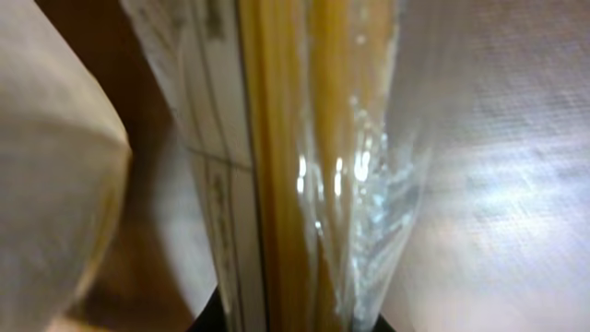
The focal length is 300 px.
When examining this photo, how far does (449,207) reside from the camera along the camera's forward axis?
4.71 inches

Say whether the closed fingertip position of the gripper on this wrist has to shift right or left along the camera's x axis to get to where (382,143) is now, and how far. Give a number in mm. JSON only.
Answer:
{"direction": "right", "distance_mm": 30}

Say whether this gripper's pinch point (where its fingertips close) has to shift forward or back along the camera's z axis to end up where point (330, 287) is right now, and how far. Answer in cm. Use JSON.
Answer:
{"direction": "back", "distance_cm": 2.4}

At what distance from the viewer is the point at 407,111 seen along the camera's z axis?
0.101 metres

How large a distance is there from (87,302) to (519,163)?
18.8 cm

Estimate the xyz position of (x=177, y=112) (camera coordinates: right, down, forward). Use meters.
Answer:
(-0.038, -0.017, 0.095)

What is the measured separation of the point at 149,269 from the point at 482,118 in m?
0.145

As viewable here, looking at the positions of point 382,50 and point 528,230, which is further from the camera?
point 528,230

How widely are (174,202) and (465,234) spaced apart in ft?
0.394

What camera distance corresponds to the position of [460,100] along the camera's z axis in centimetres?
10.1

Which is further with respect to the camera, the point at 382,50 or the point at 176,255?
the point at 176,255

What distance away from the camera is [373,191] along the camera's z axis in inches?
4.27

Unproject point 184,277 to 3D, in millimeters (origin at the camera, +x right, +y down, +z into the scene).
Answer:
(-50, 49, 133)

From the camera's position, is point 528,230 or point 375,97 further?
point 528,230

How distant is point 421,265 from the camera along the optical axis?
0.435ft

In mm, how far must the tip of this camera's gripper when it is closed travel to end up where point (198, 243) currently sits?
50

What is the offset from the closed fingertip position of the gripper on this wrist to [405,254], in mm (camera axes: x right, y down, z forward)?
(48, 5, 34)

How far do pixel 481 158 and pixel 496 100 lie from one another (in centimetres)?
2.2

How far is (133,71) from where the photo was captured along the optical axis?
0.090 meters

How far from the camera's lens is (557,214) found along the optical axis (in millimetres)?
122

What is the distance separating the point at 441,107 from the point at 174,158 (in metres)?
0.094

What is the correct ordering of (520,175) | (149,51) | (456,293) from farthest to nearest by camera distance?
(456,293), (520,175), (149,51)

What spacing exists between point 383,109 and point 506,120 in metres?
0.046

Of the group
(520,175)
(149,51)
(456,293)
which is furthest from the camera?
(456,293)

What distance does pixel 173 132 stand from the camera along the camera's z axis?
9.9cm

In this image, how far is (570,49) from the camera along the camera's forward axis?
0.094 m

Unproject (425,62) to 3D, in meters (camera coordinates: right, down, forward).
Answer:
(0.041, -0.033, 0.095)
